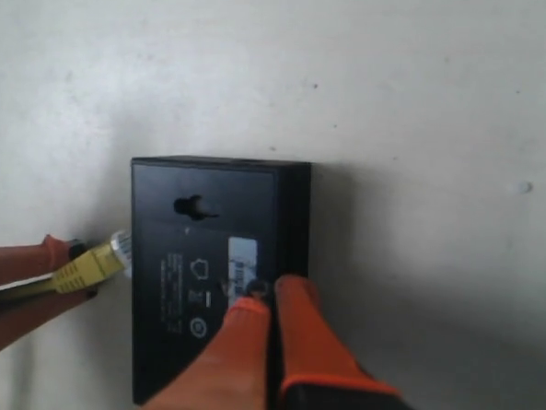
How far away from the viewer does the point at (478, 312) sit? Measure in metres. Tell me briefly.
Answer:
Roughly 0.123 m.
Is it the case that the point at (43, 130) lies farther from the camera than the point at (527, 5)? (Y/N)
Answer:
Y
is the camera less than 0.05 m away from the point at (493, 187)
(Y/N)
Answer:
N
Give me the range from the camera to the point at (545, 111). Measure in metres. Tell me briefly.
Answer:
0.109 m, roughly.
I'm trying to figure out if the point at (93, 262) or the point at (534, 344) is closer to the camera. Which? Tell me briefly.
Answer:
The point at (534, 344) is nearer.
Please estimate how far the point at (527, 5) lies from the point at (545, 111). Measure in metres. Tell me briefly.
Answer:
The distance is about 0.026 m.
